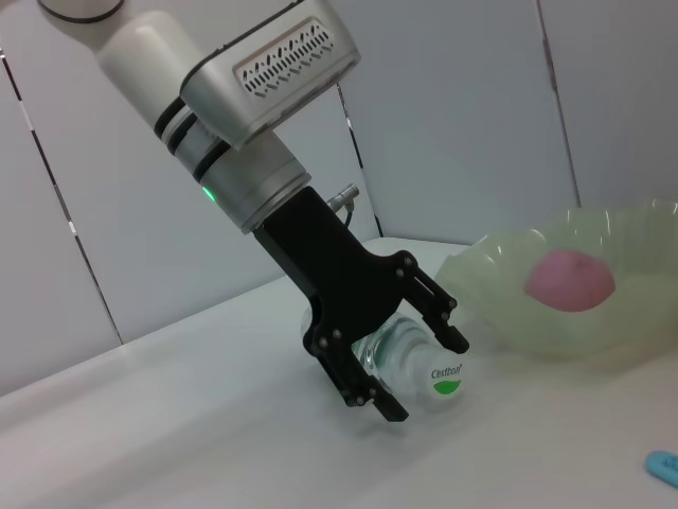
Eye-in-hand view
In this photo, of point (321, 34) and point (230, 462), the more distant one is point (230, 462).
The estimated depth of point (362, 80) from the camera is 86.3cm.
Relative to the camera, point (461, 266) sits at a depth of 55.2cm.
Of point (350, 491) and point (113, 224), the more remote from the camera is point (113, 224).
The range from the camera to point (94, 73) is 78.6cm.
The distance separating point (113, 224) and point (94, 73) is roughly 18.4cm.
